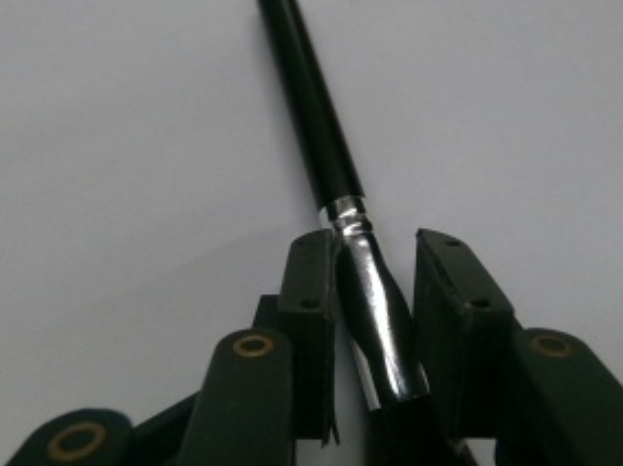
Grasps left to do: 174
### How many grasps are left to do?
174 grasps

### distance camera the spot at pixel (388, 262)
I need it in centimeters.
About 9.9 cm from the camera.

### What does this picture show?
A dark gripper's two jaws are on either side of the shiny metal part of what looks like a black-handled brush, lying on a plain pale grey surface.

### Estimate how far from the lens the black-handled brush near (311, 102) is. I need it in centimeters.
Its depth is about 12.1 cm.

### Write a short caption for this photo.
Gripper jaws around a black-handled brush

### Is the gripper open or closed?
The gripper is open, with a gap between its two jaws.

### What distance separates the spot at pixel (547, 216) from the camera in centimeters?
About 12.0 cm from the camera.

